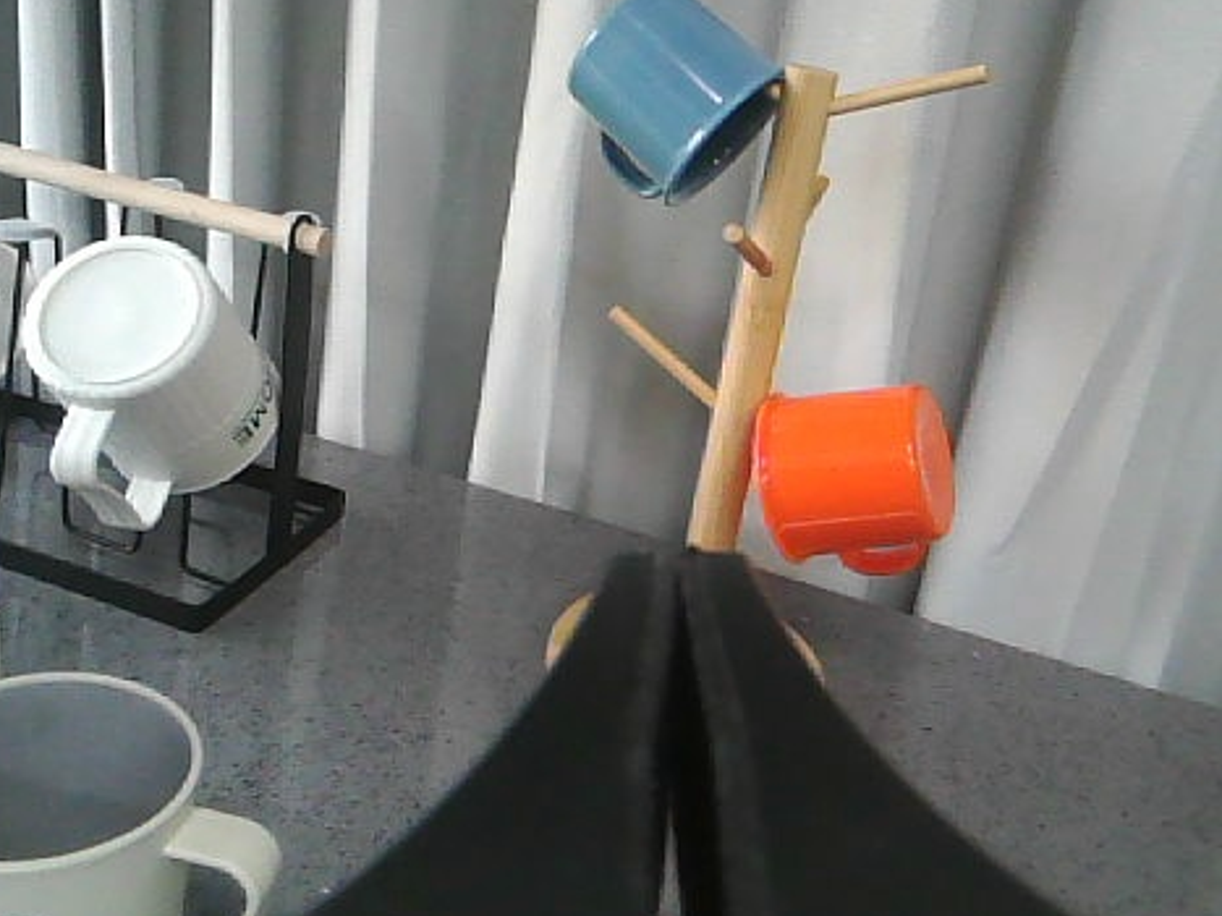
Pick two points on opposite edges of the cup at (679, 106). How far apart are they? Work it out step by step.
Actual size ≈ 7.9 cm
Endpoints: (591, 34), (736, 153)
Size in the image = √((736 − 591)² + (153 − 34)²) = 188 px
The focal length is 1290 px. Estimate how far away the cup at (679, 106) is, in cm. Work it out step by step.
Distance = focal length × actual size / size in the image = 1290 × 7.9 / 188 = 54.2 cm
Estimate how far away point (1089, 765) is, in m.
0.603
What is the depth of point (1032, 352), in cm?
64.7
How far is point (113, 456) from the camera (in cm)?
54.6
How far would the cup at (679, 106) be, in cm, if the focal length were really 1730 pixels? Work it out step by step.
Distance = focal length × actual size / size in the image = 1730 × 7.9 / 188 = 72.7 cm
